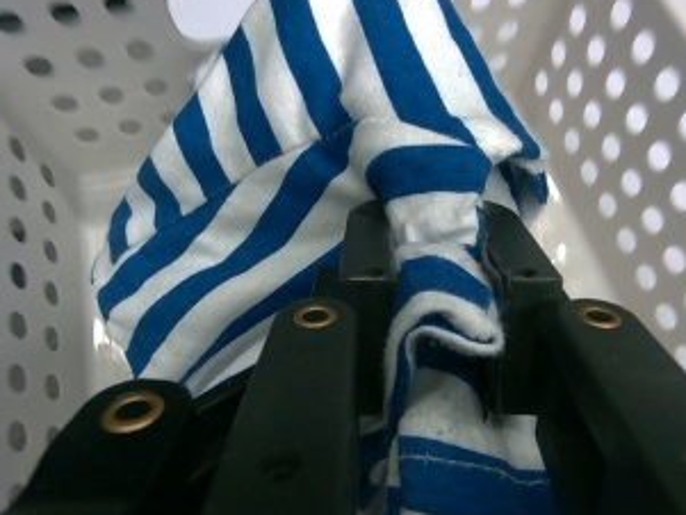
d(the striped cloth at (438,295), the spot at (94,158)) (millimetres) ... 164
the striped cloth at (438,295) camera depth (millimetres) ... 81
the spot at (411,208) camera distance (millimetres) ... 97
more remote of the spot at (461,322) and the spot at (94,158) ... spot at (94,158)
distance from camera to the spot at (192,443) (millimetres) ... 65
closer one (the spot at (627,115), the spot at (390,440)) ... spot at (390,440)
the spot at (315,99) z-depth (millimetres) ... 118
